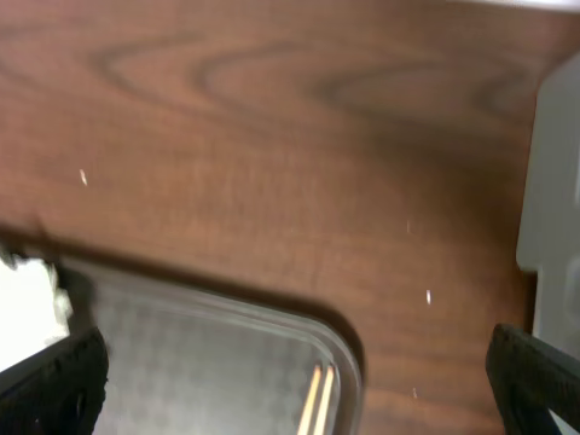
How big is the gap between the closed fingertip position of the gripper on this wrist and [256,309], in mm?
203

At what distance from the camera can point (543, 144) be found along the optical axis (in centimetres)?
29.5

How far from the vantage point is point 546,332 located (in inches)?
9.58

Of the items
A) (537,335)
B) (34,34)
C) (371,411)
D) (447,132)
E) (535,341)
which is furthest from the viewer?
(34,34)

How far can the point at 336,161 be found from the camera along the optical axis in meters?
0.317

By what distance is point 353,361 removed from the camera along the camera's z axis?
0.932 ft

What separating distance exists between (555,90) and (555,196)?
91mm

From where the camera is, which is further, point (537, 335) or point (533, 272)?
point (533, 272)

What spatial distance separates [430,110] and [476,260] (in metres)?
0.126

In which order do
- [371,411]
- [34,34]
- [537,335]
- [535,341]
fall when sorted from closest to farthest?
[535,341]
[537,335]
[371,411]
[34,34]

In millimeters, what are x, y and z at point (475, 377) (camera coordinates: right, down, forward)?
(135, 116, 284)

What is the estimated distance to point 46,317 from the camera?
264 millimetres

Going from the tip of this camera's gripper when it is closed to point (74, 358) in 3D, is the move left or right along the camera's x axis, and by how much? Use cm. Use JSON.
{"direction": "left", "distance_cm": 4.5}

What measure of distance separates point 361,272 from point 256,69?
0.192 meters

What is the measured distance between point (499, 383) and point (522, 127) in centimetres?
28.8

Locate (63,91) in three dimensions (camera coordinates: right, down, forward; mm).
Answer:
(-198, -110, 338)

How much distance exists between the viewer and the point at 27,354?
0.267 metres

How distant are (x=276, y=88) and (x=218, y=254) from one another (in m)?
0.147

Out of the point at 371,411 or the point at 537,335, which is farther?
the point at 371,411

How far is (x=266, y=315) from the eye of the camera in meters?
0.293

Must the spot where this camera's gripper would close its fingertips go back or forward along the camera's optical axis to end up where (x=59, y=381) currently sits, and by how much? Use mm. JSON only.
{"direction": "back", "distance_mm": 18}

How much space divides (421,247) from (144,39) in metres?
0.296

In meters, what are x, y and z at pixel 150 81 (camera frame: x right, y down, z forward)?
(-0.121, -0.118, 0.337)

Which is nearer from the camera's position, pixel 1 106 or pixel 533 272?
pixel 533 272

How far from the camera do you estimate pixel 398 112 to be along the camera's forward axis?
0.323 metres

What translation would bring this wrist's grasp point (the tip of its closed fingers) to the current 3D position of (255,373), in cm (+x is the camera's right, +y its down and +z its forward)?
(-2.4, 8.0, 19.1)

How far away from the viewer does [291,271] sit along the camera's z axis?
0.302m
